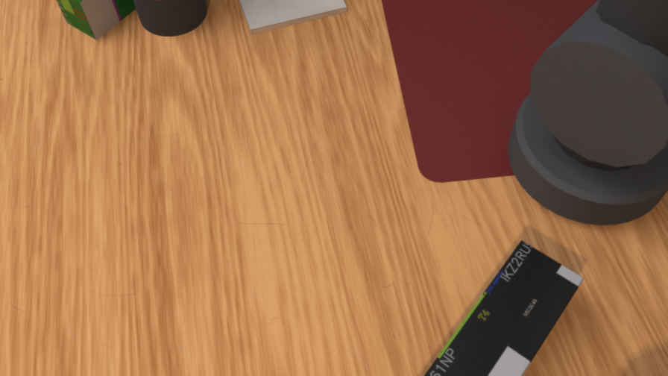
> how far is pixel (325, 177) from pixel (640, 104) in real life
217 millimetres
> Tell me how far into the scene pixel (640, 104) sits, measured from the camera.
357 millimetres
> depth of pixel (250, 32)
563 millimetres
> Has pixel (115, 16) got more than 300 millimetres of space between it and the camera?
yes
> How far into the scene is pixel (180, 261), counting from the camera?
445 millimetres
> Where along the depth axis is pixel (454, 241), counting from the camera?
450 millimetres
